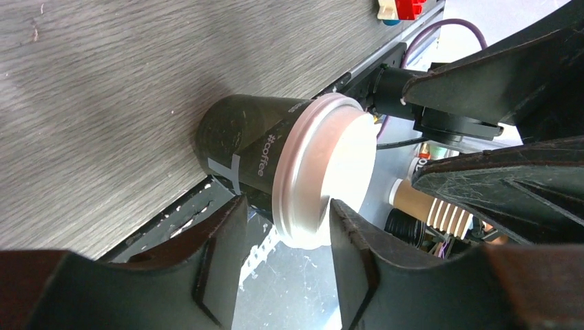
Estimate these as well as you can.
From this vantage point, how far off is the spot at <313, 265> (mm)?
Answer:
Roughly 432 millimeters.
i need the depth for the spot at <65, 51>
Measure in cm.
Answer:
Roughly 13.4 centimeters.
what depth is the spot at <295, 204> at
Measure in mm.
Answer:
Roughly 139 millimeters.
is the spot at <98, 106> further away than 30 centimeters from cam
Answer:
No.
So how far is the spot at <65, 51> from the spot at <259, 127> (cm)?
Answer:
Roughly 9.5 centimeters.
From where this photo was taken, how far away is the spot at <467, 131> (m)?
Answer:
Roughly 0.317 meters.
